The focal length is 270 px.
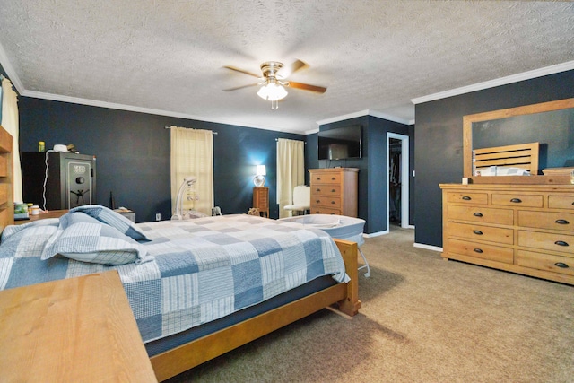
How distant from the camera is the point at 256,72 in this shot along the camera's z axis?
316cm

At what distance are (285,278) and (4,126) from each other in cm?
329

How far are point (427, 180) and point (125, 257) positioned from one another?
423 cm

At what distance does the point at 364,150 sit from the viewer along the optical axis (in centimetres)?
514

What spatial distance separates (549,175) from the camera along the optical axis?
3014mm

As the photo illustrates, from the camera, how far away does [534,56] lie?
279 cm

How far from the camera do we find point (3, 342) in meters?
0.53

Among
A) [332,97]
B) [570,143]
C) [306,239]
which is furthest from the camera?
[332,97]

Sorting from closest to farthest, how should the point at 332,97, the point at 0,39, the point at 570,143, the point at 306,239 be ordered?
the point at 306,239, the point at 0,39, the point at 570,143, the point at 332,97

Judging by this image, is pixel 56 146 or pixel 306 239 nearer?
pixel 306 239

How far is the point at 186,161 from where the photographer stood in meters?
5.10

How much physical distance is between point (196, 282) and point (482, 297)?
2.53 m

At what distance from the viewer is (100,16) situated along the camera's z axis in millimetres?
2076

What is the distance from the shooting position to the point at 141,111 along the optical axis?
4.65m

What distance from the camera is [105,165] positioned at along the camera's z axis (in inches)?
171

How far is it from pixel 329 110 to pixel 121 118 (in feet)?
11.7

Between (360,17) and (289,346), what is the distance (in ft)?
8.09

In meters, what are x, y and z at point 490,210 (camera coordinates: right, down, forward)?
(2.42, 0.22, 3.21)

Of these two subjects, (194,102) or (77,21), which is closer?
(77,21)

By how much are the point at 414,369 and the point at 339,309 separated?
2.47ft

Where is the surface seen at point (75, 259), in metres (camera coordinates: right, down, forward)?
(-0.94, 0.30, 1.20)

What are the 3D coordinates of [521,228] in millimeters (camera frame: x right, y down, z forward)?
(2575, 404, 2963)

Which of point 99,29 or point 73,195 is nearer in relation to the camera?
point 99,29
